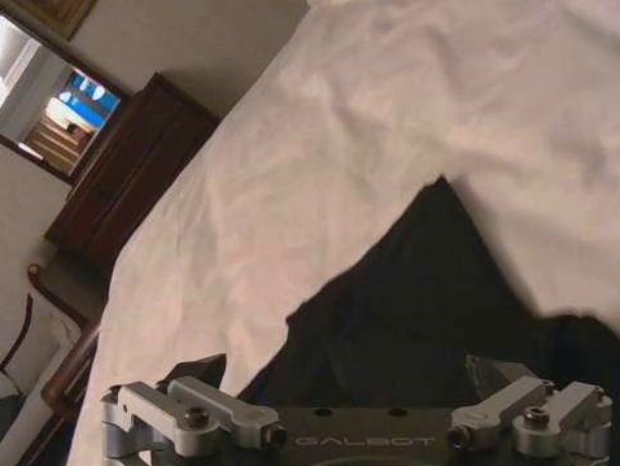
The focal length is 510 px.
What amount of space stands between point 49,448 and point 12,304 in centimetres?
101.1

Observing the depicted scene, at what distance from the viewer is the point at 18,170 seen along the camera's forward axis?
10.524 ft

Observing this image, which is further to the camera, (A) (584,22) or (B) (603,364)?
(A) (584,22)

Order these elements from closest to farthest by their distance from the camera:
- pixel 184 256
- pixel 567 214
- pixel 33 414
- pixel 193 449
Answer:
pixel 193 449 → pixel 567 214 → pixel 184 256 → pixel 33 414

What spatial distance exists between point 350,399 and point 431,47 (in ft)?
1.326

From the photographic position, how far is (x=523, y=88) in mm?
398

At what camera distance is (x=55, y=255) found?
2912 mm

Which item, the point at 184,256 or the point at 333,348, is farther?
the point at 184,256

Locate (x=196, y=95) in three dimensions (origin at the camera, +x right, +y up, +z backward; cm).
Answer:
(-73.4, 89.5, -335.5)

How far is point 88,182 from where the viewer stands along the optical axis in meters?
2.886

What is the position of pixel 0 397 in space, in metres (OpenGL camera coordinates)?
(-2.163, -1.156, -3.563)

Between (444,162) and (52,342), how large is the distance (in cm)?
367.4

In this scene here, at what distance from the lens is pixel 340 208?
54.9 centimetres

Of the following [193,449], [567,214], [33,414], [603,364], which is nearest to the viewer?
[193,449]

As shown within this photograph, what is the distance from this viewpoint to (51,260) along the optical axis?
2864mm

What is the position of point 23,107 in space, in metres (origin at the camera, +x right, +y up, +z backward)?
(-1.713, 0.755, -3.103)

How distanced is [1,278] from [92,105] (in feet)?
4.230

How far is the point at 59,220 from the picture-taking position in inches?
114.37

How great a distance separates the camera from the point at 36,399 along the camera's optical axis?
3.022 meters

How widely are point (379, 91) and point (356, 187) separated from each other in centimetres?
14.7

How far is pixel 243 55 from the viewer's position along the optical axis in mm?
3357

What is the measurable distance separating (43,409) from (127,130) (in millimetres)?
1712

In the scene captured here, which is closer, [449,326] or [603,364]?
[603,364]
